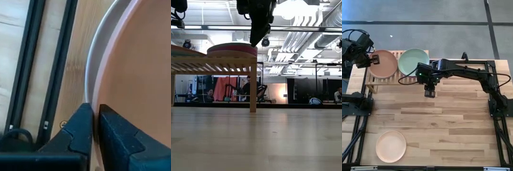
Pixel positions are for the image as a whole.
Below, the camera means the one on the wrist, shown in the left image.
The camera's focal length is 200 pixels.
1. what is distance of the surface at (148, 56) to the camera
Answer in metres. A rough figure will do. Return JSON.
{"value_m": 0.12}
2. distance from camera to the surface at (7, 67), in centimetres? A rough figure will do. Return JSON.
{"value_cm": 33}
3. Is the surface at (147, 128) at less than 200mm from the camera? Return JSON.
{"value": true}
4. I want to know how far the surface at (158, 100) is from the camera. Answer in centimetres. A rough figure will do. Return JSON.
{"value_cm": 13}
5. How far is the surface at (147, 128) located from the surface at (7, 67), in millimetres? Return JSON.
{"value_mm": 271}
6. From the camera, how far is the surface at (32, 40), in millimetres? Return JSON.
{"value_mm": 323}
